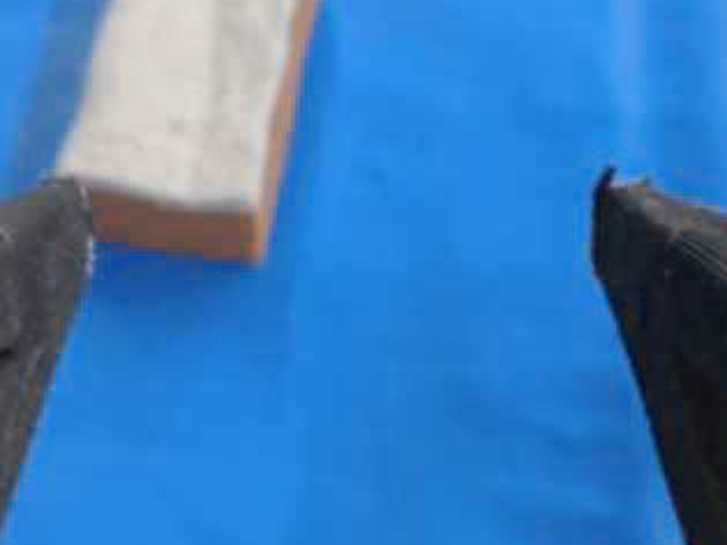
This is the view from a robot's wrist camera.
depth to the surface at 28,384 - 5.8 inches
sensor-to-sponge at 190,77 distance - 14.8 inches
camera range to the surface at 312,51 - 16.8 inches
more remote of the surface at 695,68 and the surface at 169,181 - The surface at 695,68
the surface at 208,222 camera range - 14.5 inches
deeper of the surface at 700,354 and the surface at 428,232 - The surface at 428,232
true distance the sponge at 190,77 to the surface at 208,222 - 1.5 inches
